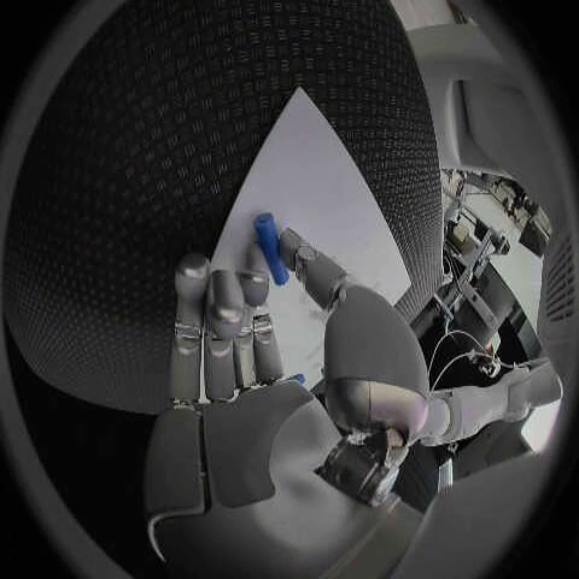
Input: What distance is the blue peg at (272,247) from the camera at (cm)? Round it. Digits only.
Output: 12
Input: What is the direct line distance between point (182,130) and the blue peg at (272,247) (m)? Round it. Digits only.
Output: 0.09
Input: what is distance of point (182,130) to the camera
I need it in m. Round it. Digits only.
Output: 0.07
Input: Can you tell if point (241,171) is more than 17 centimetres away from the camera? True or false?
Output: False.
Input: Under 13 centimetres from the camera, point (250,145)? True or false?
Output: True.
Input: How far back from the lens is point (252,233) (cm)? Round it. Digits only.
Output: 12
